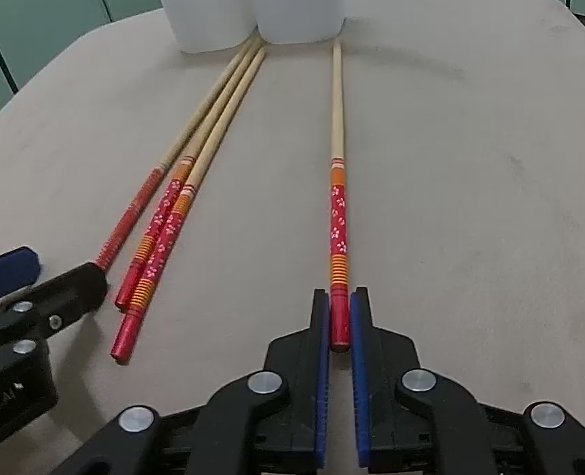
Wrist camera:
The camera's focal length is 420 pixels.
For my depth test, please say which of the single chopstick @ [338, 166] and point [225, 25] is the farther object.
Point [225, 25].
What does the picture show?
A black gripper holds or straddles the red patterned end of a thin wooden stick on a pale table, with three similar sticks to the left and white containers at the back.
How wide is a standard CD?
A standard CD is 12 centimetres across.
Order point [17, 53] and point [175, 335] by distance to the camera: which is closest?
Point [175, 335].
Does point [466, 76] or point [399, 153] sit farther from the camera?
Point [466, 76].
